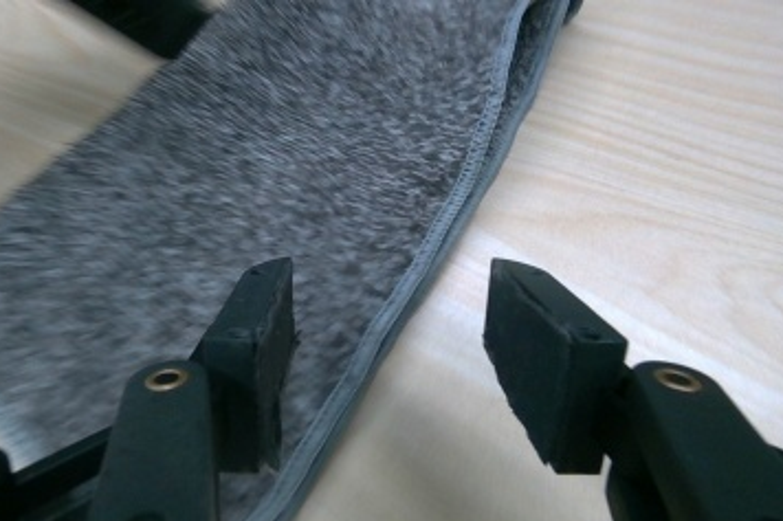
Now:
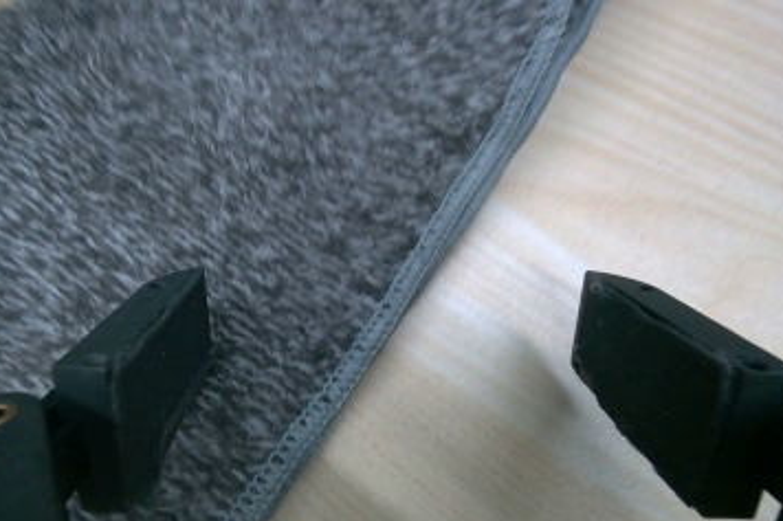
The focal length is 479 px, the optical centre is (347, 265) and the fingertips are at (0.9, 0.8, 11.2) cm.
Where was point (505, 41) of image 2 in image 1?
[463, 110]
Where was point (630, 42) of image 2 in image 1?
[571, 97]
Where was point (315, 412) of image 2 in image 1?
[342, 390]
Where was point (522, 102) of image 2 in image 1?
[480, 152]
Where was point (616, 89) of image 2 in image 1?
[564, 133]
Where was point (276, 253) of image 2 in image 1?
[303, 278]
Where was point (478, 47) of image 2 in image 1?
[445, 116]
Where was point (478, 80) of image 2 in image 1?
[447, 140]
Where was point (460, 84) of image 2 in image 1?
[434, 145]
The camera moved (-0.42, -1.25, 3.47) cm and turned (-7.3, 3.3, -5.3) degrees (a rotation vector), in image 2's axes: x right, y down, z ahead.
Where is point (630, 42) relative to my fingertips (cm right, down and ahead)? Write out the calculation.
Same point in image 1: (571, 97)
Lens distortion: small
Without the rotation = (571, 97) rotated by (7.3, -3.3, 5.3) degrees = (566, 52)
Shift in x = 566 - 630 = -64 px
Pixels from centre = 566 - 347 = 219 px
Depth = (focal length * move right - pixels from centre * move ahead) / shift = (479 * (-0.42) - 219 * 3.47) / (-64) = (-201.18 - 759.93) / (-64) = -961.11 / (-64) = 15.0 cm
Right of the camera = (x - centre x) * depth / focal length = (630 - 347) * 15.0 / 479 = 8.9 cm
Down from the camera = (y - centre y) * depth / focal length = (42 - 265) * 15.0 / 479 = -7.0 cm
From the fingertips = (right, down, depth) - fingertips = (8.9, -7.0, 15.0) - (0.9, 0.8, 11.2) = (8.0, -7.8, 3.8) cm
Between the fingers? no
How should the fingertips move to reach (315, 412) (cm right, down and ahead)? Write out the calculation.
Same point in image 1: (342, 390)
Lens distortion: small
Without the rotation = (342, 390) rotated by (7.3, -3.3, 5.3) degrees = (306, 325)
Shift in y = 325 - 412 = -87 px
Pixels from centre = 325 - 265 = 60 px
Depth = (focal length * move down - pixels from centre * move ahead) / shift = (479 * (-1.25) - 60 * 3.47) / (-87) = (-598.75 - 208.2) / (-87) = -806.95 / (-87) = 9.3 cm
Right of the camera = (x - centre x) * depth / focal length = (315 - 347) * 9.3 / 479 = -0.6 cm
Down from the camera = (y - centre y) * depth / focal length = (412 - 265) * 9.3 / 479 = 2.9 cm
From the fingertips = (right, down, depth) - fingertips = (-0.6, 2.9, 9.3) - (0.9, 0.8, 11.2) = (-1.5, 2.1, -1.9) cm
Between the fingers? maybe
